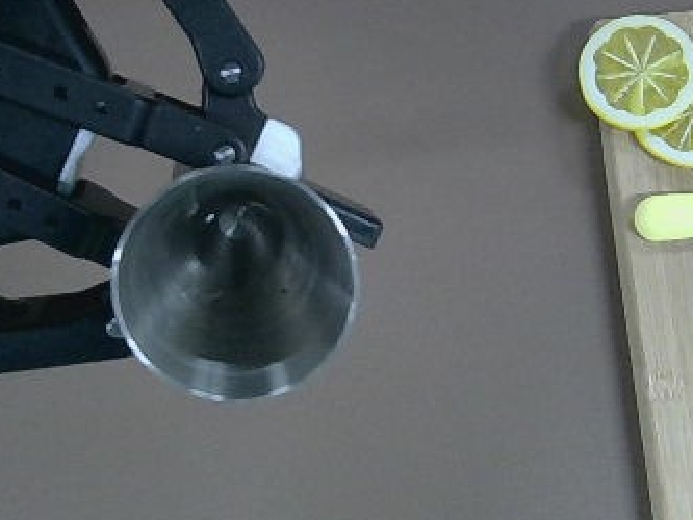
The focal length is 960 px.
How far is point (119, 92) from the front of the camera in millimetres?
215

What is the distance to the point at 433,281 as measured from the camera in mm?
490

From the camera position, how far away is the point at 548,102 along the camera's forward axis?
0.50 meters

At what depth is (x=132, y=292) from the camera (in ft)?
0.62

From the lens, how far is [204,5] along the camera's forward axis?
21.9 centimetres

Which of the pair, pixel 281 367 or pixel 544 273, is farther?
pixel 544 273

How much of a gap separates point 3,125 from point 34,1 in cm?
2.9

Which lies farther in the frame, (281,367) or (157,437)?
(157,437)

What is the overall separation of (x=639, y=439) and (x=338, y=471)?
14.9cm

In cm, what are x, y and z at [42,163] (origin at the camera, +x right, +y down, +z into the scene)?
(-7.0, -2.2, 22.0)

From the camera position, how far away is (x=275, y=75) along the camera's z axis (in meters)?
0.51

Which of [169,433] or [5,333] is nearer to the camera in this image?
[5,333]

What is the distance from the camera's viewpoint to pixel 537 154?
0.50 m

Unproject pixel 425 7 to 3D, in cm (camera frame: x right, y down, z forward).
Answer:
(4.2, -13.3, 51.2)

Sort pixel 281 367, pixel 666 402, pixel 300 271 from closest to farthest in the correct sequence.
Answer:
pixel 281 367 < pixel 300 271 < pixel 666 402

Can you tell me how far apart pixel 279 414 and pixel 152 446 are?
66 millimetres

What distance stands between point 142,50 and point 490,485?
0.29m

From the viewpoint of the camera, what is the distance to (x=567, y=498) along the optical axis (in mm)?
473

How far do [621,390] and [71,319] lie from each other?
0.33 meters

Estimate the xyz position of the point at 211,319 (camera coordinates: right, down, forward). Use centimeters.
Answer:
(-3.0, 1.3, 21.3)

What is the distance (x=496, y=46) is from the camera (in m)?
0.51

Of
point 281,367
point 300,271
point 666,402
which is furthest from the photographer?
point 666,402

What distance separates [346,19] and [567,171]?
0.14 meters
